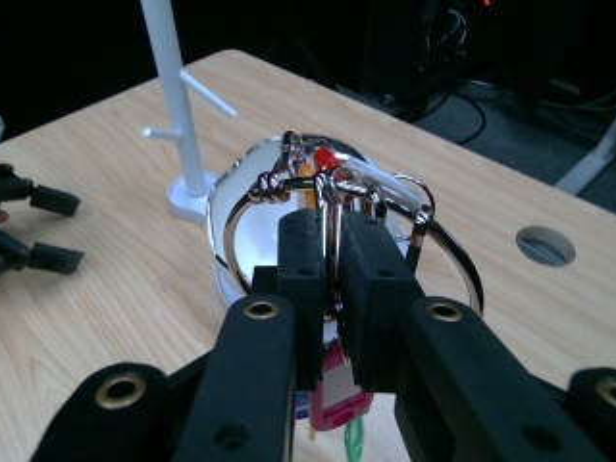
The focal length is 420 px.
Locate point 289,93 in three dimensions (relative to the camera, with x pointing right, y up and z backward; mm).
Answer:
(-26, 190, -576)

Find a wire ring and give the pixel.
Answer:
(387, 205)

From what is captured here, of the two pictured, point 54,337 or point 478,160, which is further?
point 478,160

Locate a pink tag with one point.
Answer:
(333, 391)

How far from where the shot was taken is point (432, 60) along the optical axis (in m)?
1.76

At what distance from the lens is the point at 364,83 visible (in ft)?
5.84

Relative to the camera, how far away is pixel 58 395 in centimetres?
28.8

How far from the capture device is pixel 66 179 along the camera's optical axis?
1.482 ft

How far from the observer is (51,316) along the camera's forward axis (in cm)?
33.2

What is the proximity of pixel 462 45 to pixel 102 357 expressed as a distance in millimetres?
1963

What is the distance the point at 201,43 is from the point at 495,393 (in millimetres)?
1486

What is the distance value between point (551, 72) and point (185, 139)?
1.46 m

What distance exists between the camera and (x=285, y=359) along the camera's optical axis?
0.06m

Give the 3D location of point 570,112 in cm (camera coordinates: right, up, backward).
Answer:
(109.3, 49.4, -176.8)

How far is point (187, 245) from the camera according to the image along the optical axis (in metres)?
0.38

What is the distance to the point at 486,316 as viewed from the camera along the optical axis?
1.086ft

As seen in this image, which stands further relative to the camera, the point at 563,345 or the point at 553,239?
the point at 553,239

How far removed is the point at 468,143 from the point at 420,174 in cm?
130.9

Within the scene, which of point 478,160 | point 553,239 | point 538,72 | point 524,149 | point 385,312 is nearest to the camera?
point 385,312
